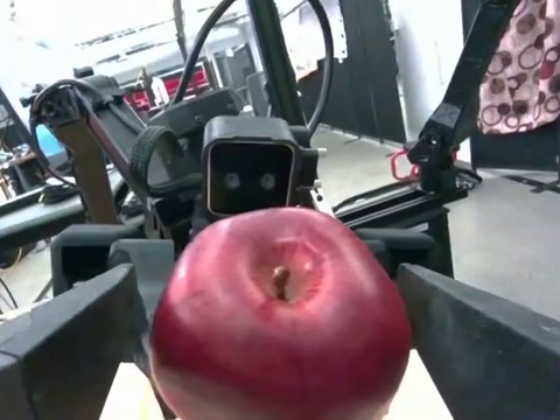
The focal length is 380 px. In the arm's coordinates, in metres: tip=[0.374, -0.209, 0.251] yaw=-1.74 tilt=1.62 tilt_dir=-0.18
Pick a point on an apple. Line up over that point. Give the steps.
Apple: pixel (281, 327)
Where the gripper would land: (269, 279)
Offset right in the picture ~ 0.001 m
Offset up in the picture ~ -0.027 m
Picture right, in the arm's axes = (cos(yaw), sin(yaw)) = (cos(-1.74), sin(-1.74)) = (-0.168, -0.986)
Picture up, in the arm's axes = (-sin(yaw), cos(yaw)) = (0.986, -0.168)
Move = offset right * picture right + offset up * picture up = 0.001 * (-0.168, -0.986) + (-0.027) * (0.986, -0.168) = (-0.027, 0.004) m
Goal = tip + move = (0.374, -0.209) + (-0.027, 0.004) = (0.347, -0.205) m
Distance to move = sqrt((-0.027)**2 + 0.004**2) = 0.027 m
Lined up before moving (within 0.02 m)? 0.027 >= 0.02, so no
